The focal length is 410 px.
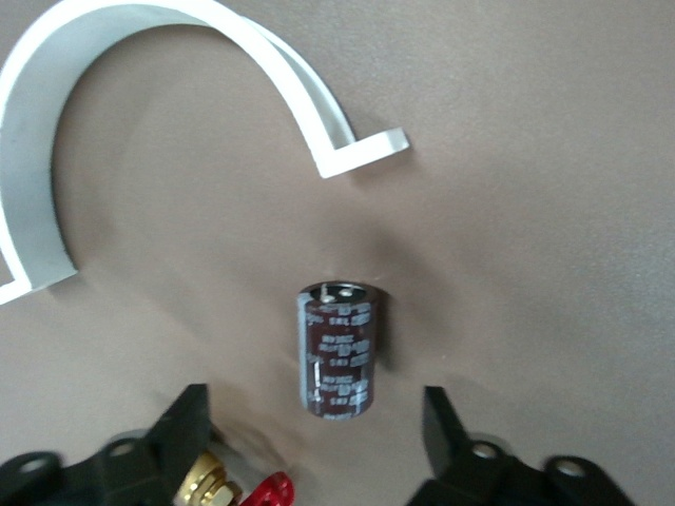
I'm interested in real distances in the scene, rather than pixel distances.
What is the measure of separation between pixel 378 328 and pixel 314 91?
0.313 ft

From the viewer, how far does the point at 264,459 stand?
0.676 ft

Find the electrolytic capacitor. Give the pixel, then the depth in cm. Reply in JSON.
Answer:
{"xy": [340, 348], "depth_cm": 14.7}

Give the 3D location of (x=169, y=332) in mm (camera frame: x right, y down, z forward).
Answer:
(-85, 37, 201)

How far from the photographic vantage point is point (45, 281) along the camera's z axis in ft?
0.626

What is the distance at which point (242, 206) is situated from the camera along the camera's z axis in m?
0.173

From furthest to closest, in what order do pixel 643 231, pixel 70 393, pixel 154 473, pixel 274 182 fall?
pixel 70 393, pixel 274 182, pixel 643 231, pixel 154 473

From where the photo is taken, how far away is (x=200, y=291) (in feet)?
0.623

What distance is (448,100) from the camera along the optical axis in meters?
0.142

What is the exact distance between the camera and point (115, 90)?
17.4cm

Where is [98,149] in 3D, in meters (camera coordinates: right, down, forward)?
(-0.110, -0.049, 0.184)

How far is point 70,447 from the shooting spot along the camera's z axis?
0.804 ft

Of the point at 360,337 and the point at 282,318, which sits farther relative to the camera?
the point at 282,318

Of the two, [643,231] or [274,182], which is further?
[274,182]

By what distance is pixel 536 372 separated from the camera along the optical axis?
15.9cm

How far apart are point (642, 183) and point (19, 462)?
195 millimetres

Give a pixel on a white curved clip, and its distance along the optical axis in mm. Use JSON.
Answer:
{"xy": [82, 53], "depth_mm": 164}

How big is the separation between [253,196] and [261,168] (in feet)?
0.041

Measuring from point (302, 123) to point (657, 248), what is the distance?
0.414ft
